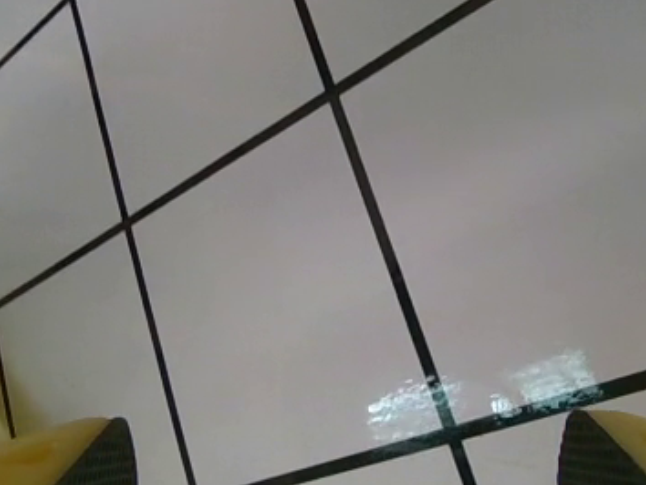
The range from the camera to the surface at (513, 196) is 17.7 centimetres.
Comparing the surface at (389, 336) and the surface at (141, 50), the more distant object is the surface at (141, 50).
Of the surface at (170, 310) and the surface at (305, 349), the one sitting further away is the surface at (170, 310).
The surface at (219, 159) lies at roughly 23.6 centimetres from the camera.
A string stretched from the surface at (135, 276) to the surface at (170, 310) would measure 2.2 centimetres.
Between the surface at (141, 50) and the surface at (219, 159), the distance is 5.9 centimetres.
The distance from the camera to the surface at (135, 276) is 26.1 centimetres.
